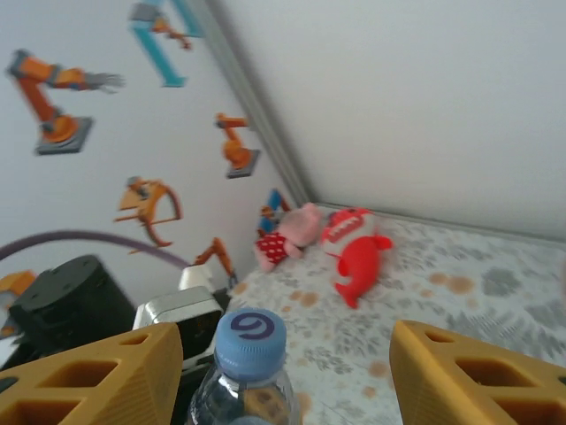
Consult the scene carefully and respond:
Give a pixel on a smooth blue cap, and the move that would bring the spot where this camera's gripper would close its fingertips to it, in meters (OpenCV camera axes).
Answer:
(250,341), offset (-0.015, 0.020, 0.053)

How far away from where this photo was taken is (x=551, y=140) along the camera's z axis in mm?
517

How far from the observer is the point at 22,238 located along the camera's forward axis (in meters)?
0.673

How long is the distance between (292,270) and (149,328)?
0.767m

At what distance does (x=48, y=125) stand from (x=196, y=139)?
1.012ft

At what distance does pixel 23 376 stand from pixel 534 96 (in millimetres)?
624

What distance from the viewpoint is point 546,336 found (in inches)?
18.64

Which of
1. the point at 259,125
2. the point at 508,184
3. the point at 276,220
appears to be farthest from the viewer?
the point at 276,220

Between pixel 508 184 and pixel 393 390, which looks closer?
pixel 393 390

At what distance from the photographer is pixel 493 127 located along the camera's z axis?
565 millimetres

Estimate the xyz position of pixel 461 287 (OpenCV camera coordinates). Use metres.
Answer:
(0.304, 0.130, 0.594)

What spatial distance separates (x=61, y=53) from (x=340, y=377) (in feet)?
2.589

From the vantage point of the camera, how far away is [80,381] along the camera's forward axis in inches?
2.83

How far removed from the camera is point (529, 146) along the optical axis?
0.545 meters

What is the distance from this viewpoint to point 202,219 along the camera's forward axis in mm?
901

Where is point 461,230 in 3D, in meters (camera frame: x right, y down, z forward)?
(0.355, 0.038, 0.693)

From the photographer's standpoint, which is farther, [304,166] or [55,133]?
[304,166]

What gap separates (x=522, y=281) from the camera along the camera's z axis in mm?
551
